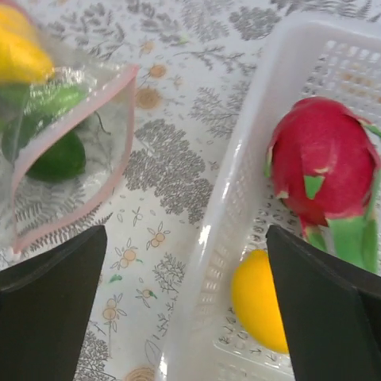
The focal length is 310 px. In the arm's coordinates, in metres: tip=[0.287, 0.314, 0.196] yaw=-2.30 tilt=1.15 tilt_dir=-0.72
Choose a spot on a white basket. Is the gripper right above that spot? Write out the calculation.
White basket: pixel (229, 190)
Spot straight below the gripper: (188, 251)
Error right in the image ~ 0.030 m
Error up in the image ~ 0.046 m
Image right, in the arm's axes = (cos(yaw), sin(yaw)) = (cos(-2.30), sin(-2.30)) = (-0.666, -0.746)
Image up, in the arm's axes = (-sin(yaw), cos(yaw)) = (0.746, -0.666)
Move = error right * image right + error up * image up = 0.030 * (-0.666, -0.746) + 0.046 * (0.746, -0.666) = (0.014, -0.053) m
Target = tip + move = (0.287, 0.314) + (0.014, -0.053) = (0.301, 0.261) m
Distance to move = sqrt(0.014**2 + (-0.053)**2) = 0.055 m
Lined up (within 0.02 m)? 0.055 >= 0.02, so no
